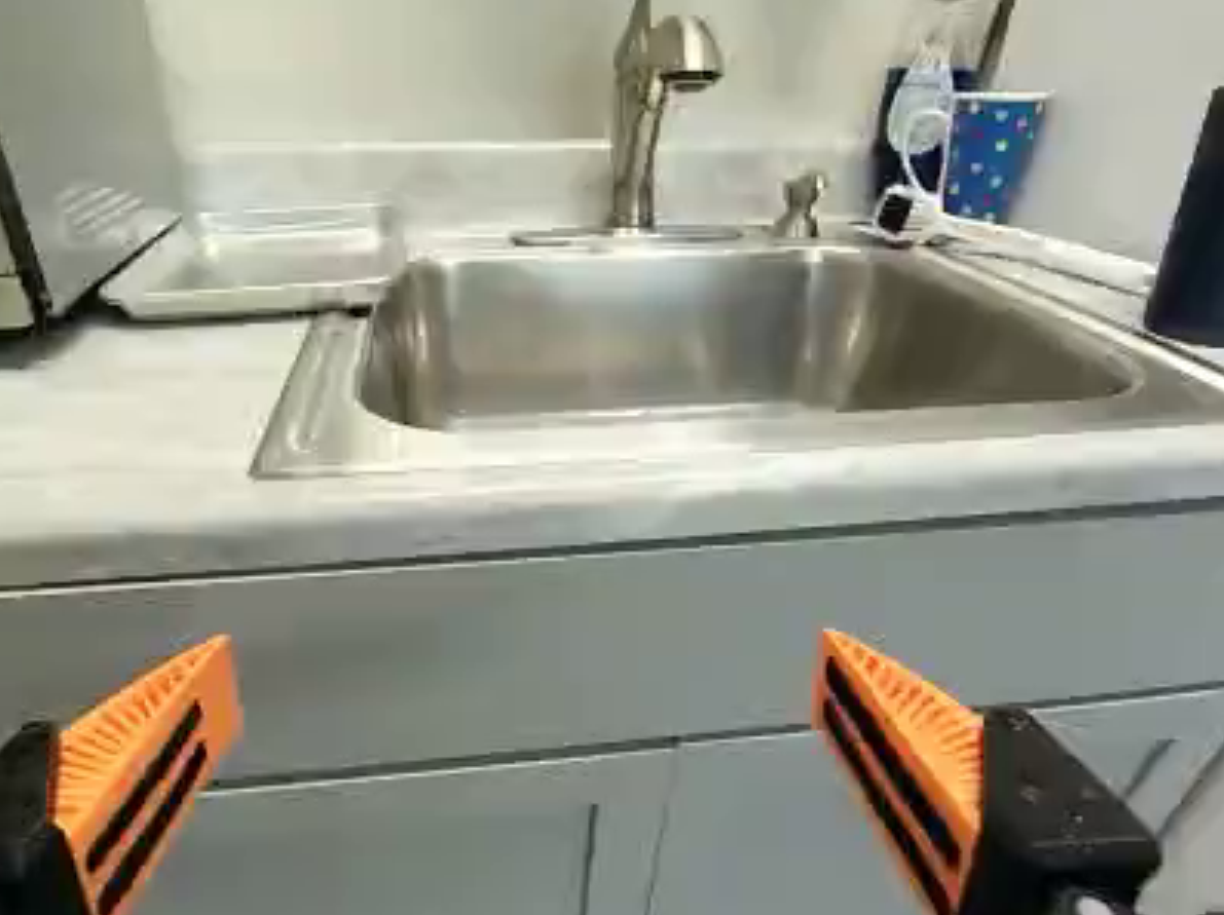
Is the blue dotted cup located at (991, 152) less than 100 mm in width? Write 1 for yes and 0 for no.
1
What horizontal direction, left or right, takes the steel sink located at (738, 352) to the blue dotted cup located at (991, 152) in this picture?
right
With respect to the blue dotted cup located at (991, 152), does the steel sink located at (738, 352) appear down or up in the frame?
down
